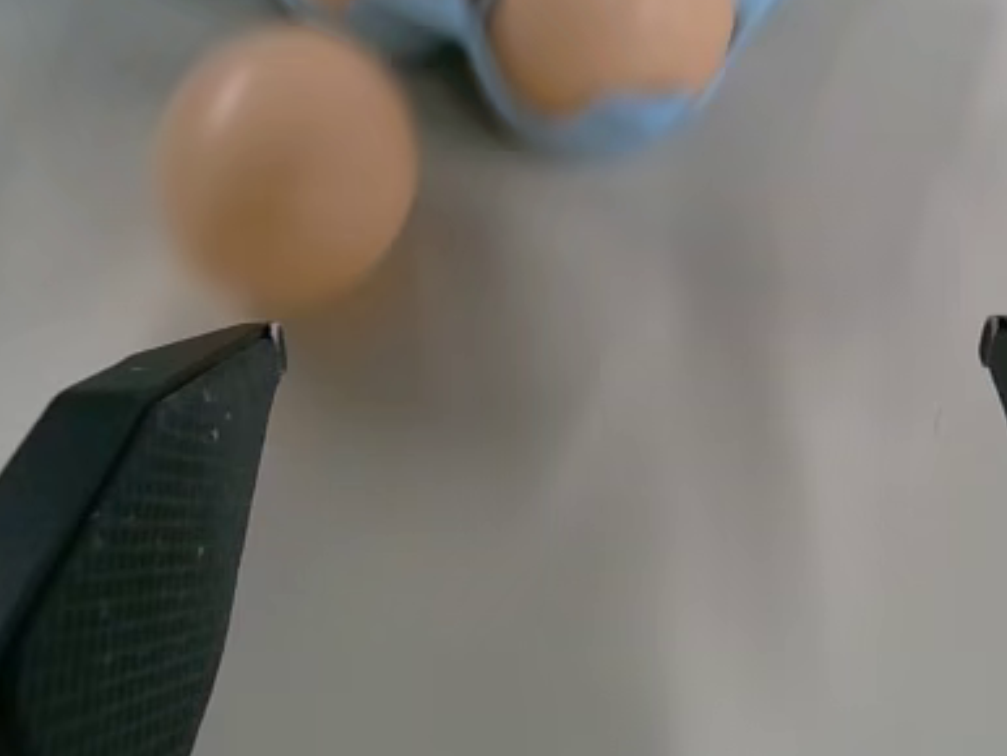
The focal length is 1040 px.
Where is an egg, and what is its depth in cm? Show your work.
Position in the image: (290, 165)
Edges: (213, 283), (359, 48)
Apparent span = √((359 - 213)² + (283 - 48)²) = 277 px
Actual span ≈ 4.3 cm
Distance from the camera = focal length · actual span / apparent span = 1040 · 4.3 / 277 = 16.1 cm
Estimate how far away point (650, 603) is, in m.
0.15
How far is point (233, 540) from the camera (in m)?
0.09
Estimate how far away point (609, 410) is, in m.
0.17
